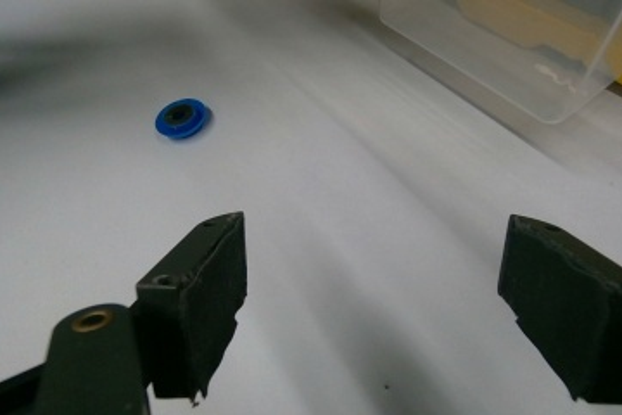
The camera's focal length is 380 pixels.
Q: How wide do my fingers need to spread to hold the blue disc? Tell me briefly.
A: The real-world width of the blue disc is close to 2.6 cm.
